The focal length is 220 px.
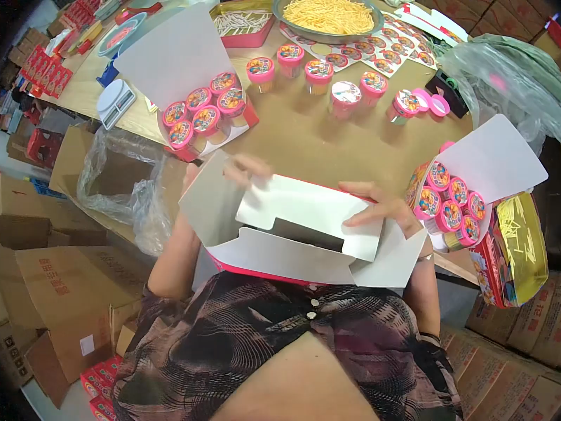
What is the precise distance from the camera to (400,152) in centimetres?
44.1

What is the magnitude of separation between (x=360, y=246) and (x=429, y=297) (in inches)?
6.02

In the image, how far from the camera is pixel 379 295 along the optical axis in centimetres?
21.3

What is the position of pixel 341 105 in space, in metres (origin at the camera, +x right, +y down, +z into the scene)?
(0.121, -0.216, 0.394)

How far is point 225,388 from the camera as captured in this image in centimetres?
12.5

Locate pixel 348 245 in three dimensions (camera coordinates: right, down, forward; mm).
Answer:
(91, 46, 278)

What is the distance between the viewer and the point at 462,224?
325mm

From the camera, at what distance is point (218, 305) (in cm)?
19.9

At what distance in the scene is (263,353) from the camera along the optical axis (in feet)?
0.530

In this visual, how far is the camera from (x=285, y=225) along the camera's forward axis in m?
0.269

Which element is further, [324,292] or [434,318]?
[434,318]

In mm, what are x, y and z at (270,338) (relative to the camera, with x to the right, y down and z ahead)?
(-11, 119, 176)

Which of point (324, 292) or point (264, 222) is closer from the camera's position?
point (324, 292)

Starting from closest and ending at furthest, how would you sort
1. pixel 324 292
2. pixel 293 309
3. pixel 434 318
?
pixel 293 309, pixel 324 292, pixel 434 318

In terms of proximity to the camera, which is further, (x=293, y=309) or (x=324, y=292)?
(x=324, y=292)

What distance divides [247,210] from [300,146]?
0.785 feet

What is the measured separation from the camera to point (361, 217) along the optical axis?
26.6 centimetres

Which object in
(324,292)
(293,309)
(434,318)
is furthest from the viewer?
(434,318)

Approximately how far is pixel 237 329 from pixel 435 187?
41.6 cm

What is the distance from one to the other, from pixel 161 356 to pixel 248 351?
0.091 metres

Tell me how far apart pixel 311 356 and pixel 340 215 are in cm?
18.2

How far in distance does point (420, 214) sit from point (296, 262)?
10.43 inches

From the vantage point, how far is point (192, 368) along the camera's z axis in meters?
0.138
